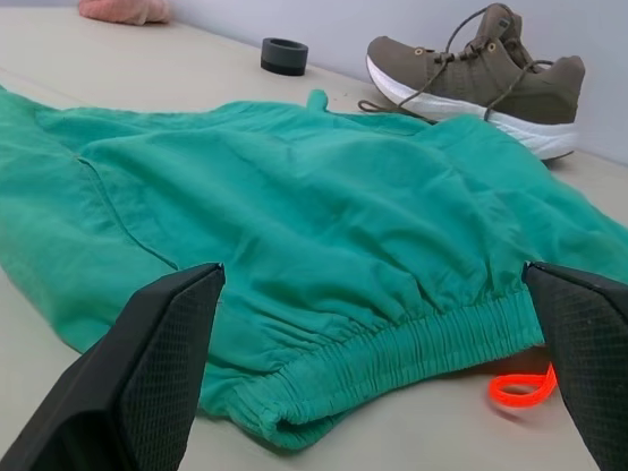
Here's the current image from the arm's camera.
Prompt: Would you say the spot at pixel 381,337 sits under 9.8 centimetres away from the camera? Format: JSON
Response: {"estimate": false}

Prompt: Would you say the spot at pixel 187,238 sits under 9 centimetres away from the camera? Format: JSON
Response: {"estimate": false}

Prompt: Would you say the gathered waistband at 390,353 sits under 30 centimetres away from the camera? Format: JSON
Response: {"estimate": true}

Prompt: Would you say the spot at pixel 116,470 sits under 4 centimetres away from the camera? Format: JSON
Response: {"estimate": false}

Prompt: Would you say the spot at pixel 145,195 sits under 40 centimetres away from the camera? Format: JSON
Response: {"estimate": true}

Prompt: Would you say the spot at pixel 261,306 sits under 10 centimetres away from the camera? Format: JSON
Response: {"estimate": false}

